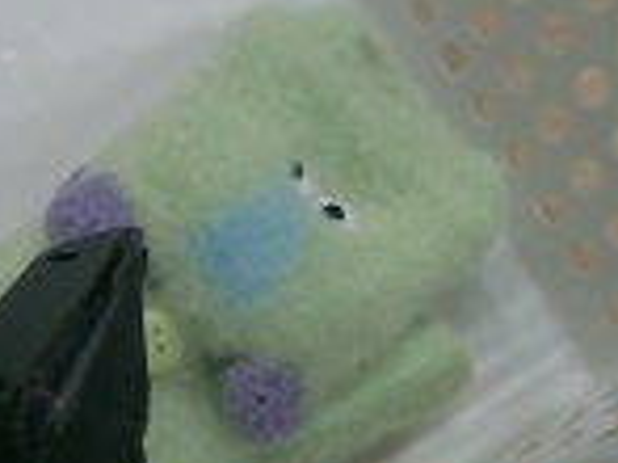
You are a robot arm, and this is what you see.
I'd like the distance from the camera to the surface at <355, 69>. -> Close to 190 millimetres.
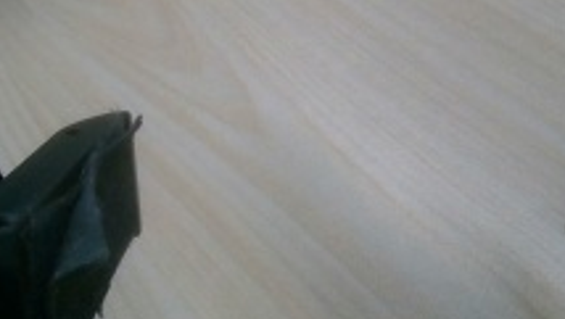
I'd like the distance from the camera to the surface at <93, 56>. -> Close to 186 millimetres.
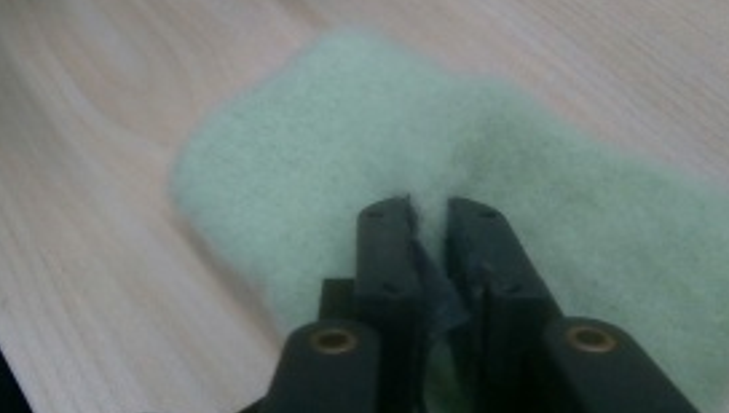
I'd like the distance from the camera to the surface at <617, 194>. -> Close to 100 millimetres.
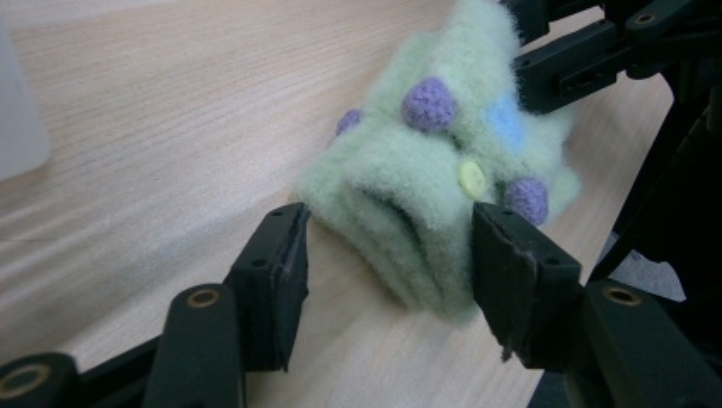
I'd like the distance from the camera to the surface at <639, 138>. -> Close to 258 millimetres.
